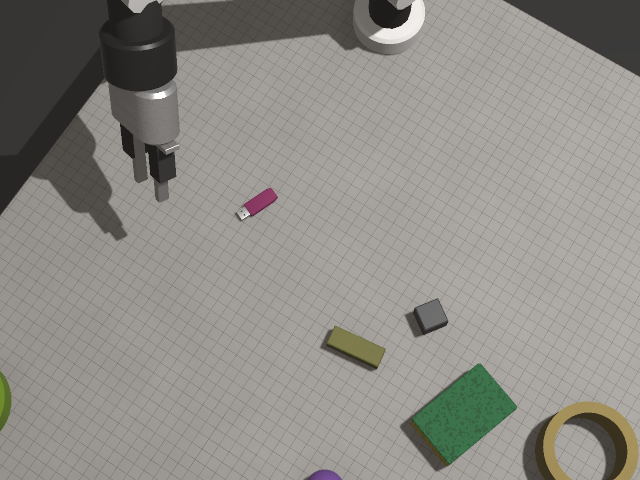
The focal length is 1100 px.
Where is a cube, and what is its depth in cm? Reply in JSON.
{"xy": [430, 316], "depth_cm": 121.4}
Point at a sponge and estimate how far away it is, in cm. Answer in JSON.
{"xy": [463, 414], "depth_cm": 117.9}
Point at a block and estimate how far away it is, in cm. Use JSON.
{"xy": [355, 347], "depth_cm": 121.3}
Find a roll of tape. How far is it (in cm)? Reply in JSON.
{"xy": [600, 417], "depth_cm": 117.6}
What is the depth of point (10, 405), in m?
1.211
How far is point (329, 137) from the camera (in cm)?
130.3
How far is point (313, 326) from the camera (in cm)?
124.0
